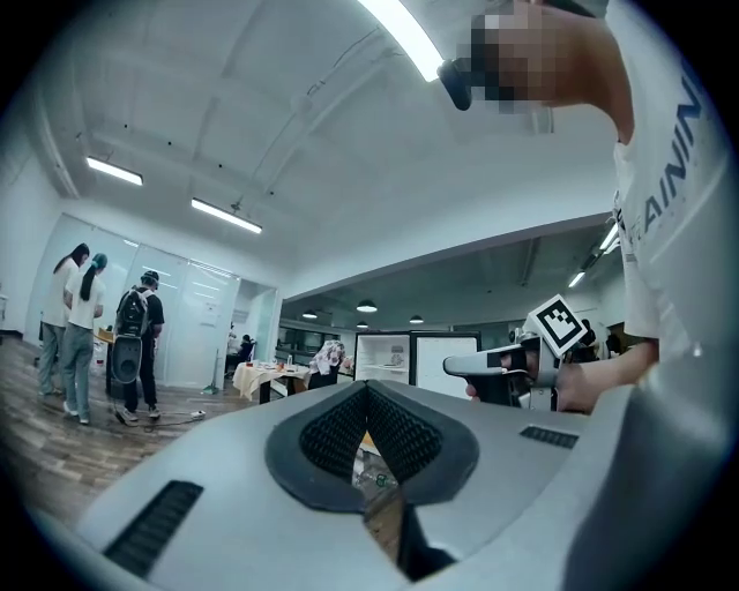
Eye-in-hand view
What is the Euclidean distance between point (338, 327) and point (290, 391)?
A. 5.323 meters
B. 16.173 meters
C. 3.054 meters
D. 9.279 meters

C.

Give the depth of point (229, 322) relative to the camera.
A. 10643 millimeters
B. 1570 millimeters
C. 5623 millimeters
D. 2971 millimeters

D.

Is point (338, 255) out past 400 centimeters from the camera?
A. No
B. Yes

A.

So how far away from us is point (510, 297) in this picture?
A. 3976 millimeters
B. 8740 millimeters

A.

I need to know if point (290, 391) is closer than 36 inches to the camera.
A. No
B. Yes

A.

